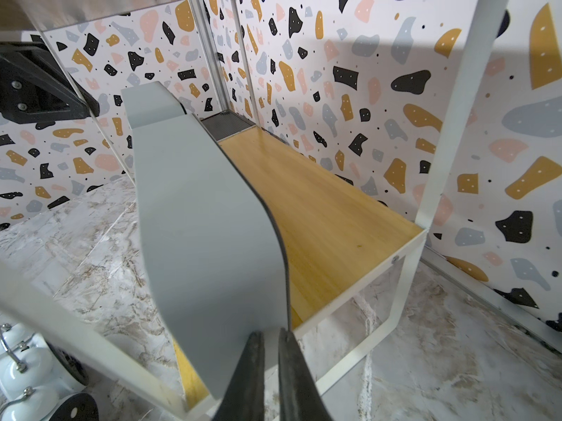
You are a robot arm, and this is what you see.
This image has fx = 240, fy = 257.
What depth would a depth sensor at the camera report for point <538, 38> (meters)?
=> Point <538, 38> sits about 0.206 m away.
What's the distance from my viewpoint to point <37, 230> (meters)?
=> Point <37, 230> sits about 0.558 m away.
What's the depth of point <372, 44> in this frame (meters)?
=> It's roughly 0.323 m from the lens.
Please determine whether point <494, 395> is closer to the camera than point <76, 126>. Reply YES or NO.
=> YES
